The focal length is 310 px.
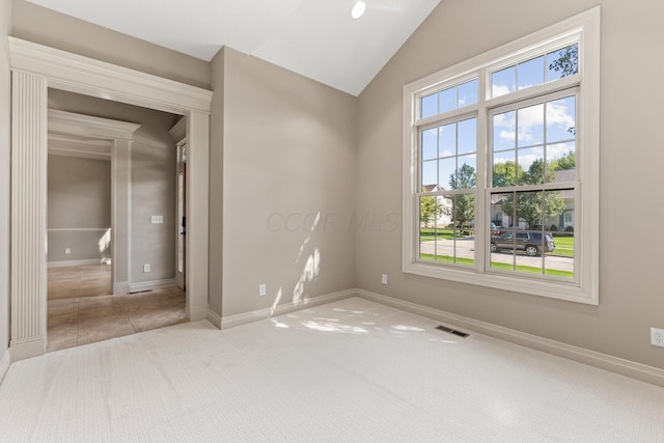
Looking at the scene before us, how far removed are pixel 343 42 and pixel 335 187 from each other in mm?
1755

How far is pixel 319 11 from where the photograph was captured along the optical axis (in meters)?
3.18

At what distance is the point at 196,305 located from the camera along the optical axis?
3.45m

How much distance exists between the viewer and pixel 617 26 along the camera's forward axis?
2332 millimetres

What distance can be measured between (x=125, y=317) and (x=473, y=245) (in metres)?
3.97

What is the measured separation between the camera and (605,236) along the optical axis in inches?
94.4

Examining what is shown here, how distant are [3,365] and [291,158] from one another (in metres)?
3.02

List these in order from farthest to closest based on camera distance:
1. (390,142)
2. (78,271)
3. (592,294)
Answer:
(78,271)
(390,142)
(592,294)

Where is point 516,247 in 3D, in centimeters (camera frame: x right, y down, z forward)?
(180, 25, 300)

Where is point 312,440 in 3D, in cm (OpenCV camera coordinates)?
(-10, 116, 163)

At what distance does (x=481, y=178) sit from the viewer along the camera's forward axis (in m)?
3.18

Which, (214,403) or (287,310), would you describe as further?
(287,310)

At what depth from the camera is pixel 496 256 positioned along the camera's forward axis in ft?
10.3

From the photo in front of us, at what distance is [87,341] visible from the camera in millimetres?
2852

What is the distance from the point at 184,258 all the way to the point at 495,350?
4.37 meters

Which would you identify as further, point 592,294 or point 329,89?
point 329,89

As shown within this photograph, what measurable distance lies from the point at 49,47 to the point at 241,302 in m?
2.83

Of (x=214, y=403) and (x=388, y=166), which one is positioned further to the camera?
(x=388, y=166)

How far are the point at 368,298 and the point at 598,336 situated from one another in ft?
8.02

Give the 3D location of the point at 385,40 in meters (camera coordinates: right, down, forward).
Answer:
(0.65, -2.19, 3.74)

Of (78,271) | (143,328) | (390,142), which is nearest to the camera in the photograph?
(143,328)

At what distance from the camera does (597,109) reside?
2.41 metres

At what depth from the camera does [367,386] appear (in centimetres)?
214
